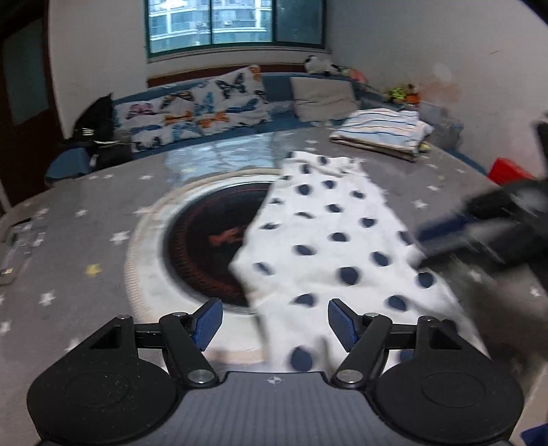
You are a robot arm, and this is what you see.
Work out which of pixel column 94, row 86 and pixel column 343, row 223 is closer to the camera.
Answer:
pixel column 343, row 223
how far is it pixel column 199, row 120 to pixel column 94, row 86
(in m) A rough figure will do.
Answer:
about 1.0 m
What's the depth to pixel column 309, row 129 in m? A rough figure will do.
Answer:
about 0.6 m
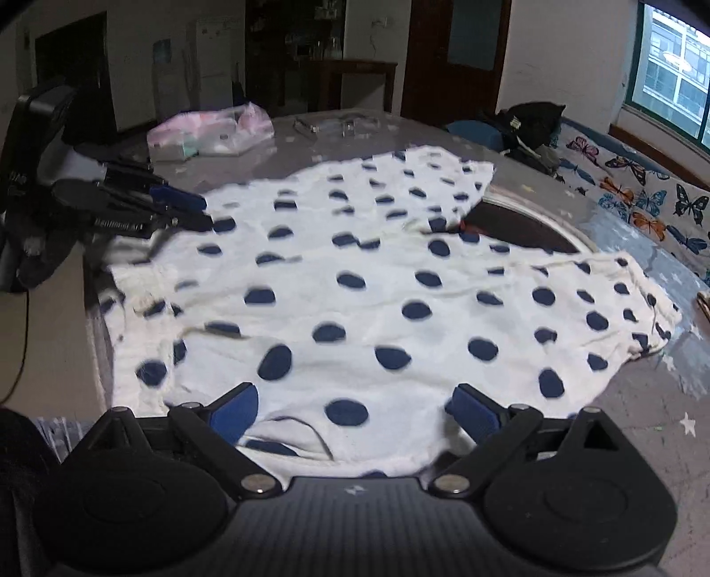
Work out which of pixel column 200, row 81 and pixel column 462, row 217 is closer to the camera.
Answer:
pixel column 462, row 217
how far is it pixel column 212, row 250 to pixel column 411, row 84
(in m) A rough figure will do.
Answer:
about 2.8 m
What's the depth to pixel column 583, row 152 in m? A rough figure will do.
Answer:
about 1.3 m
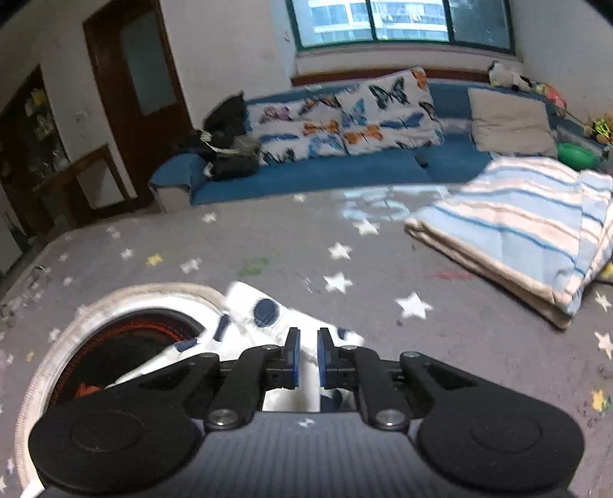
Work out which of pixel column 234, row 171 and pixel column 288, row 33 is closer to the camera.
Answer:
pixel column 234, row 171
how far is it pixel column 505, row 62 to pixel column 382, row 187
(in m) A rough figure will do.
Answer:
about 2.5 m
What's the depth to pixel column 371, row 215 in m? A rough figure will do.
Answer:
about 0.3 m
